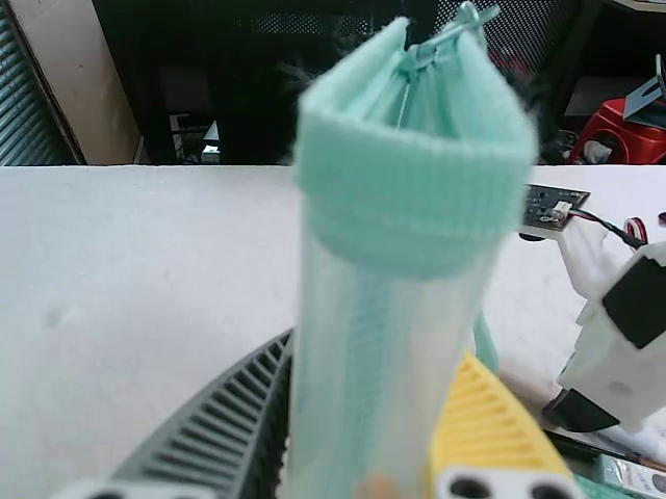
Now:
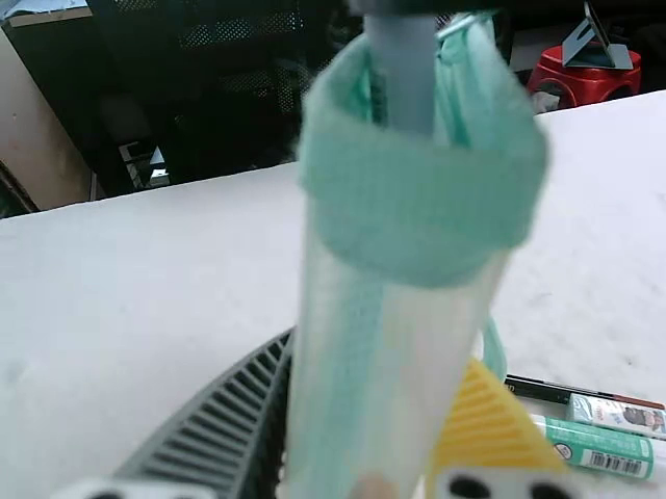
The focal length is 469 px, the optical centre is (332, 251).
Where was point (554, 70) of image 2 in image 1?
[612, 121]
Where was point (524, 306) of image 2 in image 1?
[564, 353]
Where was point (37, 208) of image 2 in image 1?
[86, 161]
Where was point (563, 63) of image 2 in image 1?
[623, 117]
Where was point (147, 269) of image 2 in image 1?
[193, 241]
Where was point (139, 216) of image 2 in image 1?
[193, 188]
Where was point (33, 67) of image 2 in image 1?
[106, 23]
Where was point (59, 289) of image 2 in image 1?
[107, 244]
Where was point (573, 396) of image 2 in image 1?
[603, 457]
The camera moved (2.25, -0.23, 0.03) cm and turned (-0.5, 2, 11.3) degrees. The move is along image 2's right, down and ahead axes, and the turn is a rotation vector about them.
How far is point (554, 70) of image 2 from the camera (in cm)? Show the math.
In image 1: (612, 121)
Lens distortion: small
Corrected for the turn = (612, 121) rotated by (0.5, -2, -11.3) degrees = (561, 69)
Shift in x = 561 - 554 = 7 px, too small to triangulate
Estimated depth ≈ 137.4 cm
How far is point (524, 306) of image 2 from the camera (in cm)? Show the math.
In image 1: (564, 353)
Lens distortion: small
Corrected for the turn = (564, 353) rotated by (0.5, -2, -11.3) degrees = (558, 302)
Shift in x = 558 - 524 = 34 px
Pixels from centre = 558 - 332 = 226 px
Depth = (focal length * move right - pixels from centre * move ahead) / shift = (469 * 2.25 - 226 * 0.03) / 34 = (1055.25 - 6.78) / 34 = 1048.47 / 34 = 30.8 cm
